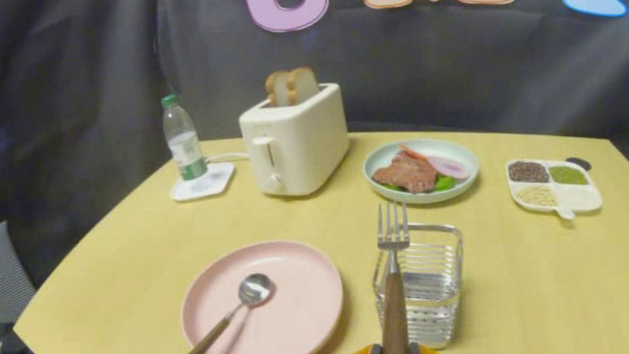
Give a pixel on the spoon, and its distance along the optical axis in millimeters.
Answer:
(226, 321), 338 millimeters

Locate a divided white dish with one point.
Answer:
[555, 187]

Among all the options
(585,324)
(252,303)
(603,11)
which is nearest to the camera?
(585,324)

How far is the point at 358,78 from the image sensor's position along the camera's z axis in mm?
805

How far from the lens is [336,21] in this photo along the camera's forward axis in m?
0.744

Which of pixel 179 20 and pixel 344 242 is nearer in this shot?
pixel 344 242

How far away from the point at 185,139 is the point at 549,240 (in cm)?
65.7

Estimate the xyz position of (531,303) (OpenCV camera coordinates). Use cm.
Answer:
(23.2, 15.7, 28.7)

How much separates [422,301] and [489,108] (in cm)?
65.0

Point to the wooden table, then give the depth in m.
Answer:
[576, 317], 0.249 m

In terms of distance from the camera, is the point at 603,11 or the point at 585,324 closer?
the point at 585,324

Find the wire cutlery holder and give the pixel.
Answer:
[431, 284]

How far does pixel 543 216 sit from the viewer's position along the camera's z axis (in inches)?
16.07

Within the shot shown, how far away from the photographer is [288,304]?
0.370 metres

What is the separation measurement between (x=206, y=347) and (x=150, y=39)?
104.4cm

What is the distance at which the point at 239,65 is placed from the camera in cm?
89.4

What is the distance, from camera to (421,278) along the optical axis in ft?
1.119

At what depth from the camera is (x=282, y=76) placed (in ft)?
1.927

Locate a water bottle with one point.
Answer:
[181, 138]

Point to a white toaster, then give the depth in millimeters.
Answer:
[293,138], 527 millimeters

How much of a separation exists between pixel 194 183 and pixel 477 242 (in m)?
0.556

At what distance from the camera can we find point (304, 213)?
0.544 meters

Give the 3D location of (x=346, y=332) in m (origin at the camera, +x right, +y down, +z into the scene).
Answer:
(0.027, 0.188, 0.323)
